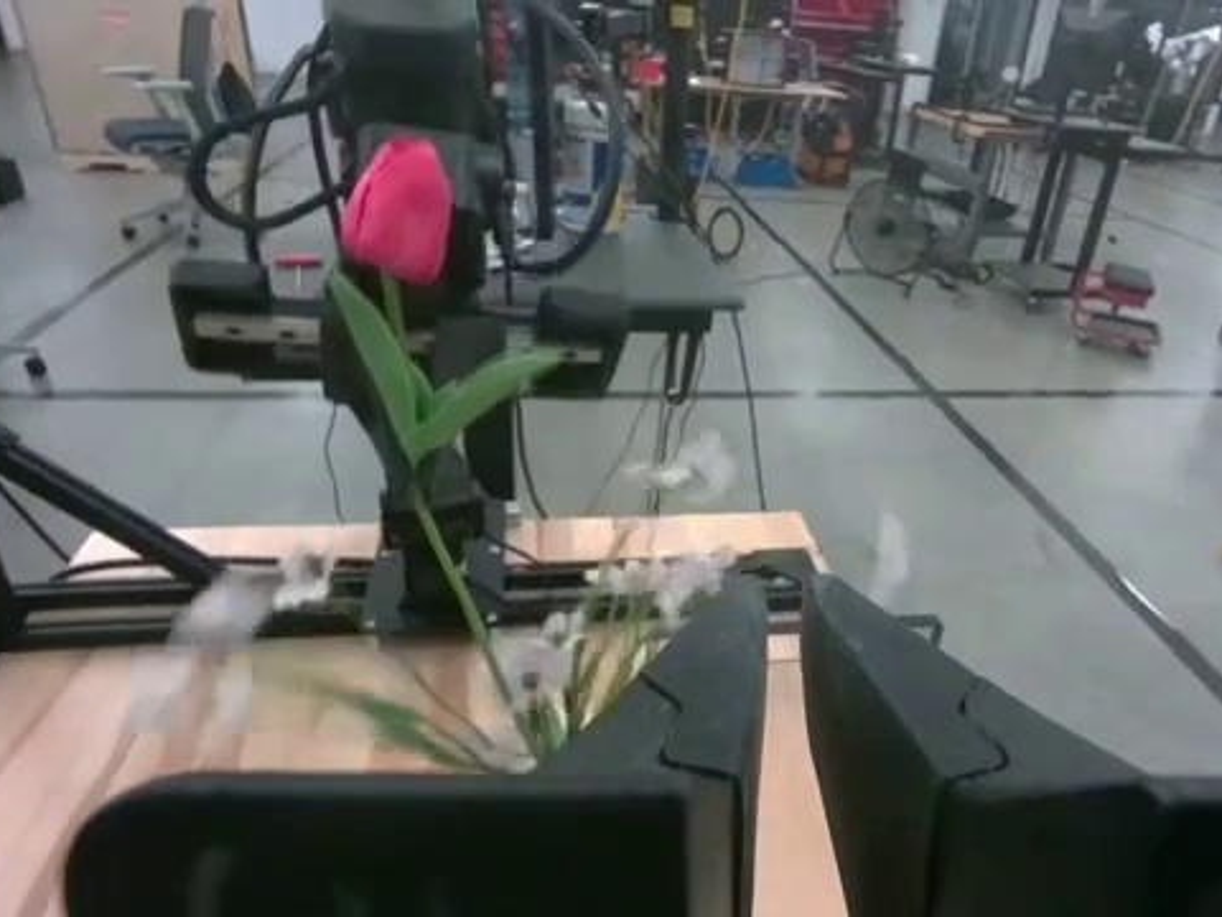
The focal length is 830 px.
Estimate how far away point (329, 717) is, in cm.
66.8
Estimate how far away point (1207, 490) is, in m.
2.901
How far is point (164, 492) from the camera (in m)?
2.382
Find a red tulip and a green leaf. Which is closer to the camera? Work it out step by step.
Red tulip: at (398, 215), depth ≈ 28.7 cm
Green leaf: at (500, 380), depth ≈ 34.1 cm
Comparison: 28.7 < 34.1
Answer: red tulip
